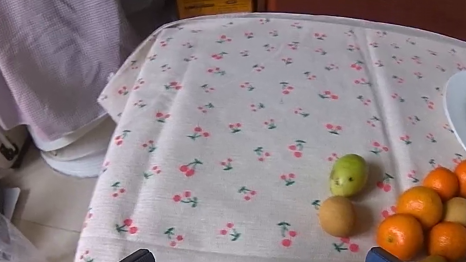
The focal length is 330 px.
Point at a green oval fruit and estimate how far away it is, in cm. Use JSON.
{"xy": [350, 169], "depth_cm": 22.7}
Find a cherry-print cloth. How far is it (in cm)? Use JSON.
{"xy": [236, 114], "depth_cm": 28.5}
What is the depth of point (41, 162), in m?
0.65
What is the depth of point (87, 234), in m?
0.21
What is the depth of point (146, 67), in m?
0.33
